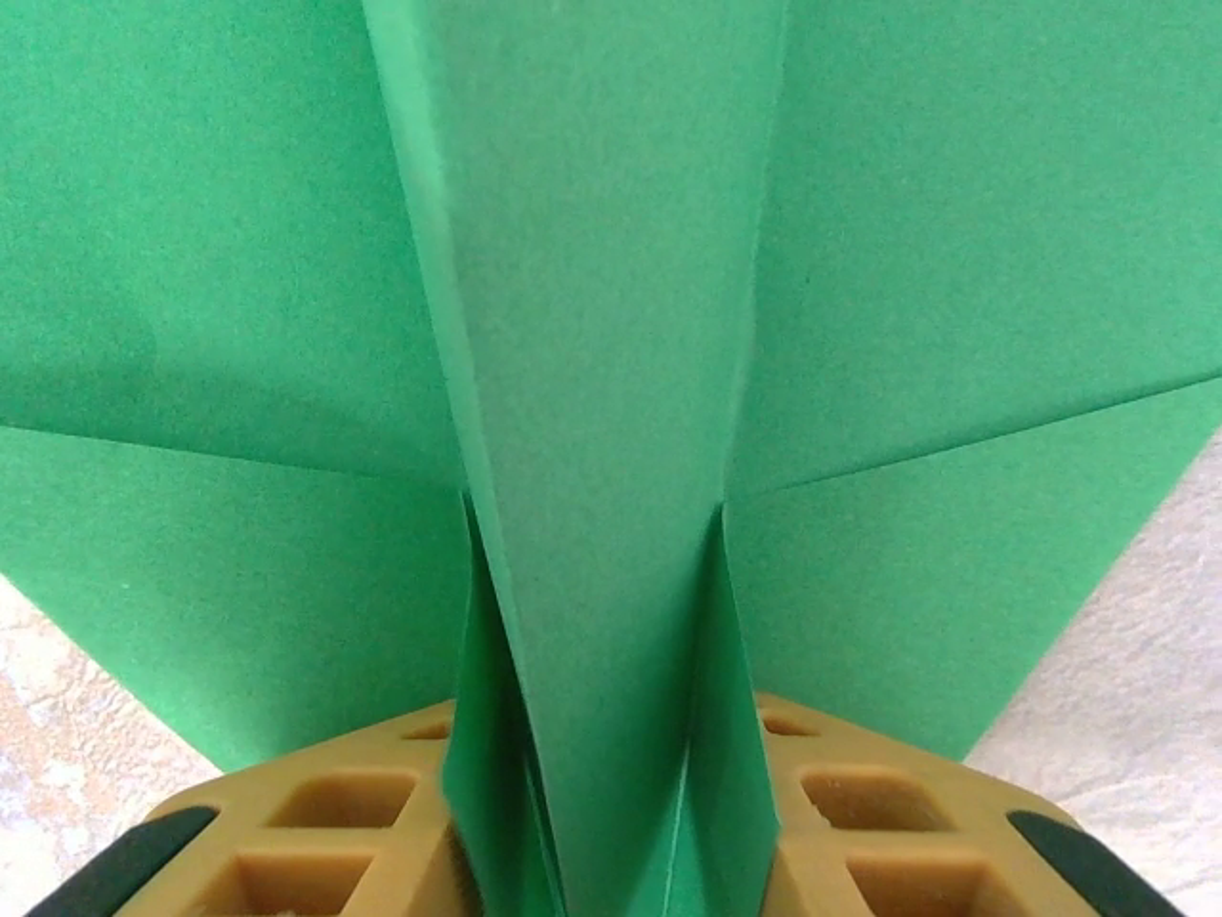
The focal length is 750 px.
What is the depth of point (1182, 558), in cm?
8.4
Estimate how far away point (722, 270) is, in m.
0.08
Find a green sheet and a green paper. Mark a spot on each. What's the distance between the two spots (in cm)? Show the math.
Green sheet: at (799, 258), depth ≈ 8.1 cm
Green paper: at (277, 606), depth ≈ 9.6 cm
Offset across the image ≈ 7.5 cm
Depth offset = 9.6 − 8.1 = 1.5 cm
Straight-line distance = √(offset across the image² + depth offset²) = √(7.5² + 1.5²) = 7.6 cm
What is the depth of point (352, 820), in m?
0.07
